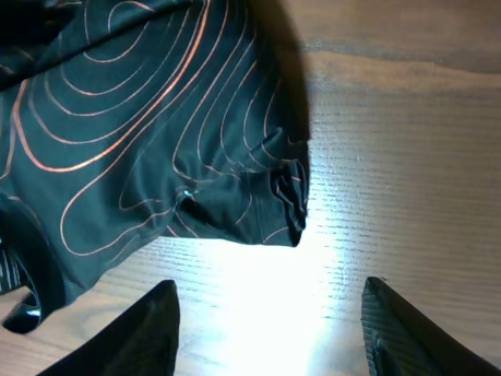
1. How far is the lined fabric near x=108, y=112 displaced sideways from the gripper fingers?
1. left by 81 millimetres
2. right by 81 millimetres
1.
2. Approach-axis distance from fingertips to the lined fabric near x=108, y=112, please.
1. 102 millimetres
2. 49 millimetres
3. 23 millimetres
1.
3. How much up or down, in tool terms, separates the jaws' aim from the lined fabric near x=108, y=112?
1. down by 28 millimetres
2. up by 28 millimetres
2.
